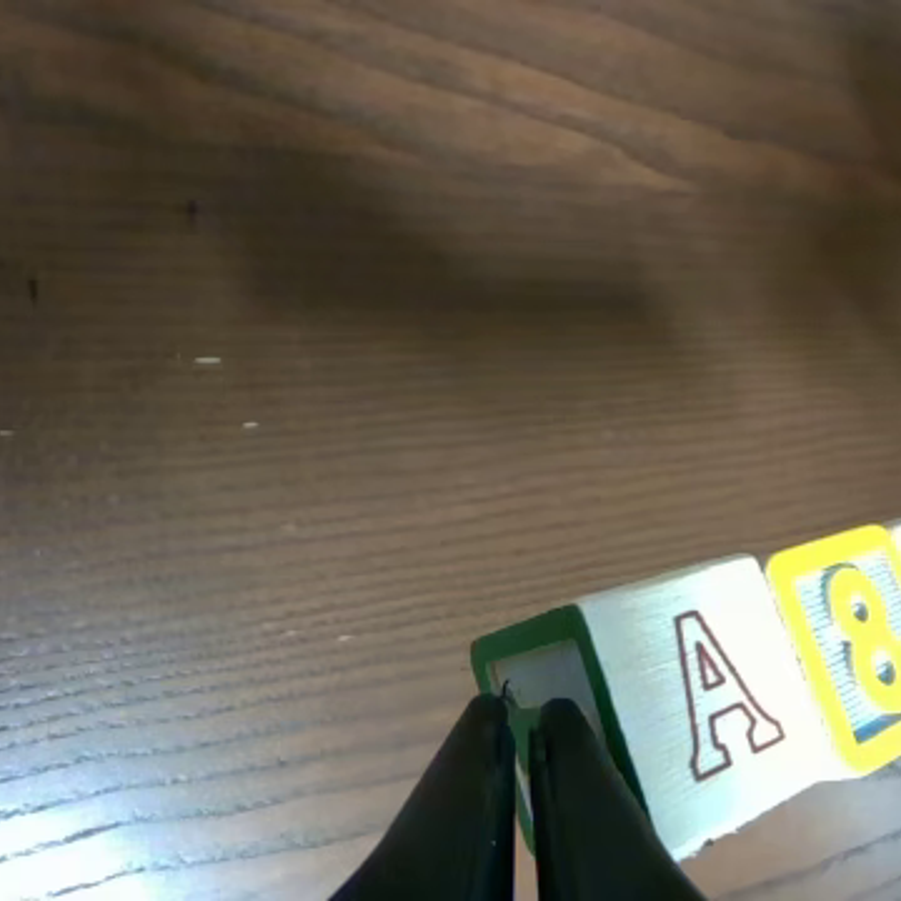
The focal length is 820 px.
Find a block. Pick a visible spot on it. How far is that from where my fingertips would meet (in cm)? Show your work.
Where the fingertips would meet: at (517, 739), depth ≈ 9.5 cm
Block: at (666, 651), depth ≈ 9.4 cm
Ahead = object depth - fingertip depth = 9.4 - 9.5 = -0.1 cm
Right of the fingertips ≈ 1.7 cm
Down from the fingertips ≈ -1.1 cm
Straight-line distance = √(ahead² + right² + down²) = √((-0.1)² + 1.7² + (-1.1)²) = 2.0 cm
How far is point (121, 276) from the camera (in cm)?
18.2
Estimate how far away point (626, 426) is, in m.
0.256
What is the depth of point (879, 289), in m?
0.325
